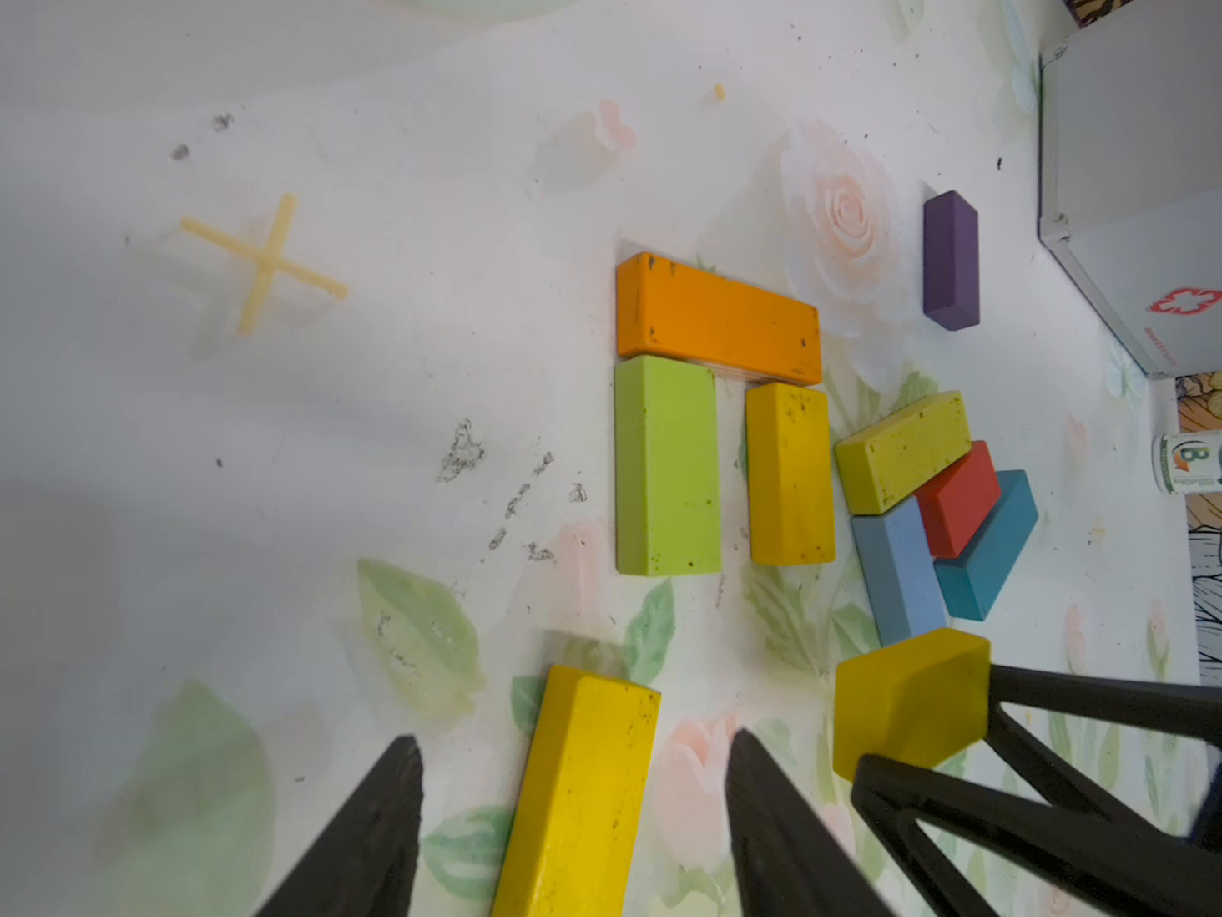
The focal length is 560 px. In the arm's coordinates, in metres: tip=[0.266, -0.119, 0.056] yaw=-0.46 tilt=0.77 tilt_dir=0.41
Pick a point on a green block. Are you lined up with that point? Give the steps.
Green block: pixel (667, 465)
Spot straight below the gripper: (466, 687)
Error right in the picture: about 0.056 m
Error up in the picture: about 0.053 m
Picture right, in the arm's axes = (cos(yaw), sin(yaw)) = (cos(-0.46), sin(-0.46)) = (0.896, -0.444)
Picture up, in the arm's axes = (-sin(yaw), cos(yaw)) = (0.444, 0.896)
Move = error right * picture right + error up * picture up = 0.056 * (0.896, -0.444) + 0.053 * (0.444, 0.896) = (0.074, 0.023) m
New position = tip + move = (0.266, -0.119) + (0.074, 0.023) = (0.340, -0.096) m
Length of the move = sqrt(0.074^2 + 0.023^2) = 0.077 m
Lined up (within 0.02 m)? 0.077 >= 0.02, so no
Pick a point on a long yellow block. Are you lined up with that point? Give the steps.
Long yellow block: pixel (573, 838)
Spot straight below the gripper: (466, 687)
Error right in the picture: about 0.024 m
Error up in the picture: about -0.034 m
Picture right, in the arm's axes = (cos(yaw), sin(yaw)) = (cos(-0.46), sin(-0.46)) = (0.896, -0.444)
Picture up, in the arm's axes = (-sin(yaw), cos(yaw)) = (0.444, 0.896)
Move = error right * picture right + error up * picture up = 0.024 * (0.896, -0.444) + (-0.034) * (0.444, 0.896) = (0.006, -0.041) m
New position = tip + move = (0.266, -0.119) + (0.006, -0.041) = (0.272, -0.160) m
Length of the move = sqrt(0.006^2 + (-0.041)^2) = 0.041 m
Lined up (within 0.02 m)? 0.041 >= 0.02, so no
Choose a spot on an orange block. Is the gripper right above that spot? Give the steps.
Orange block: pixel (694, 316)
Spot straight below the gripper: (466, 687)
Error right in the picture: about 0.070 m
Error up in the picture: about 0.098 m
Picture right, in the arm's axes = (cos(yaw), sin(yaw)) = (cos(-0.46), sin(-0.46)) = (0.896, -0.444)
Picture up, in the arm's axes = (-sin(yaw), cos(yaw)) = (0.444, 0.896)
Move = error right * picture right + error up * picture up = 0.070 * (0.896, -0.444) + 0.098 * (0.444, 0.896) = (0.106, 0.057) m
New position = tip + move = (0.266, -0.119) + (0.106, 0.057) = (0.372, -0.062) m
Length of the move = sqrt(0.106^2 + 0.057^2) = 0.120 m
Lined up (within 0.02 m)? 0.120 >= 0.02, so no
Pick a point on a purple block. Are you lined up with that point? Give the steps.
Purple block: pixel (951, 306)
Spot straight below the gripper: (466, 687)
Error right in the picture: about 0.247 m
Error up in the picture: about 0.136 m
Picture right, in the arm's axes = (cos(yaw), sin(yaw)) = (cos(-0.46), sin(-0.46)) = (0.896, -0.444)
Picture up, in the arm's axes = (-sin(yaw), cos(yaw)) = (0.444, 0.896)
Move = error right * picture right + error up * picture up = 0.247 * (0.896, -0.444) + 0.136 * (0.444, 0.896) = (0.282, 0.012) m
New position = tip + move = (0.266, -0.119) + (0.282, 0.012) = (0.548, -0.107) m
Length of the move = sqrt(0.282^2 + 0.012^2) = 0.282 m
Lined up (within 0.02 m)? 0.282 >= 0.02, so no
